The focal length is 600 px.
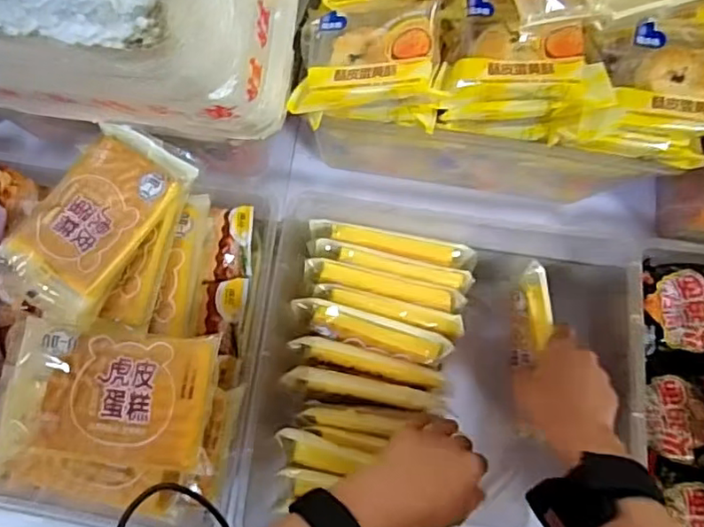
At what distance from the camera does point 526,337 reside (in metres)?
0.577

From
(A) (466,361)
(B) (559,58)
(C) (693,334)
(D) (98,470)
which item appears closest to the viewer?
(B) (559,58)

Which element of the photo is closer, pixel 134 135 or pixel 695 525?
pixel 134 135

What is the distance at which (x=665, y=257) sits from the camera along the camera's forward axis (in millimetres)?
569

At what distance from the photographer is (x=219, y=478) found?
47.5 cm

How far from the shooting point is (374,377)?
1.870 ft

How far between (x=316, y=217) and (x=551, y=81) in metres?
0.246

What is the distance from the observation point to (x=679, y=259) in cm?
57.1

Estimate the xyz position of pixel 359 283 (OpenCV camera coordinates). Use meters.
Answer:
(0.005, 0.018, 0.576)

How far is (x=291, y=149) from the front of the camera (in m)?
0.608

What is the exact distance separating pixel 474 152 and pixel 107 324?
32.9 centimetres

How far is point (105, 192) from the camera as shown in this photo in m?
0.465

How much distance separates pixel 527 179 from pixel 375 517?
328mm

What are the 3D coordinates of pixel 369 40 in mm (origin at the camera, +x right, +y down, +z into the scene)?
(11, -148, 395)

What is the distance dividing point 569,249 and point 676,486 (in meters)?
0.202

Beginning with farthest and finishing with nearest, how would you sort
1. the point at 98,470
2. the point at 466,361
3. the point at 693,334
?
the point at 466,361 > the point at 693,334 > the point at 98,470

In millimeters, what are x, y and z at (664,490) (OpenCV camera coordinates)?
(243, 178, 534)

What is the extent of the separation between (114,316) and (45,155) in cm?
22.9

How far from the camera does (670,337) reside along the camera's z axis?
0.554 meters

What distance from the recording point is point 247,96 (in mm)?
295

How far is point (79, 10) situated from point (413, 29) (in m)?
0.267

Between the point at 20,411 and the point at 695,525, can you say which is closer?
the point at 20,411
